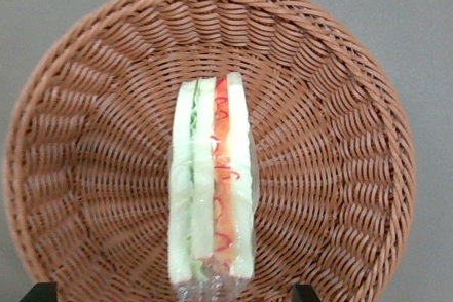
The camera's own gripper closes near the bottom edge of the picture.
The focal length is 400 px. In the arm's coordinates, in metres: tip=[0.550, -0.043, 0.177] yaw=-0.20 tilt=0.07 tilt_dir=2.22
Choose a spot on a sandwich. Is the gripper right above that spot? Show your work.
Sandwich: at (212, 193)
Spot straight below the gripper: (189, 247)
Gap right in the picture ≈ 0.011 m
Gap up in the picture ≈ 0.026 m
Picture right, in the arm's axes = (cos(yaw), sin(yaw)) = (cos(-0.20), sin(-0.20)) = (0.980, -0.199)
Picture up, in the arm's axes = (-sin(yaw), cos(yaw)) = (0.199, 0.980)
Move = gap right × picture right + gap up × picture up = 0.011 × (0.980, -0.199) + 0.026 × (0.199, 0.980) = (0.016, 0.023) m
Target = tip + move = (0.550, -0.043) + (0.016, 0.023) = (0.566, -0.020) m
Length of the move = √(0.016² + 0.023²) = 0.028 m
Lined up (within 0.02 m)? 0.028 ≥ 0.02, so no
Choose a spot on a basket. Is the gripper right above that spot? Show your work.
Basket: at (91, 168)
Spot straight below the gripper: (189, 247)
Gap right in the picture ≈ -0.090 m
Gap up in the picture ≈ 0.027 m
Picture right, in the arm's axes = (cos(yaw), sin(yaw)) = (cos(-0.20), sin(-0.20)) = (0.980, -0.199)
Picture up, in the arm's axes = (-sin(yaw), cos(yaw)) = (0.199, 0.980)
Move = gap right × picture right + gap up × picture up = -0.090 × (0.980, -0.199) + 0.027 × (0.199, 0.980) = (-0.083, 0.044) m
Target = tip + move = (0.550, -0.043) + (-0.083, 0.044) = (0.467, 0.001) m
Length of the move = √((-0.083)² + 0.044²) = 0.094 m
Lined up (within 0.02 m)? 0.094 ≥ 0.02, so no
